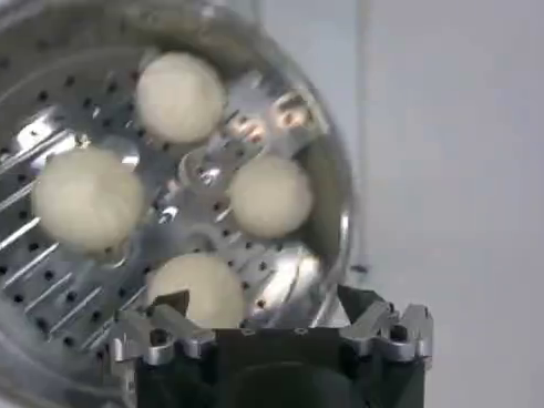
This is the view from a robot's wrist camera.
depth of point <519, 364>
0.629 metres.
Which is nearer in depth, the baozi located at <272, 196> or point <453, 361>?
The baozi located at <272, 196>.
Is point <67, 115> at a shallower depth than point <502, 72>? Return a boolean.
True
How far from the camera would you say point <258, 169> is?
0.311 metres.
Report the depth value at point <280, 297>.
0.322 metres.
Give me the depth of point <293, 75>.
0.297 metres.
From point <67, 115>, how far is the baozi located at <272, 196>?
0.181 metres.
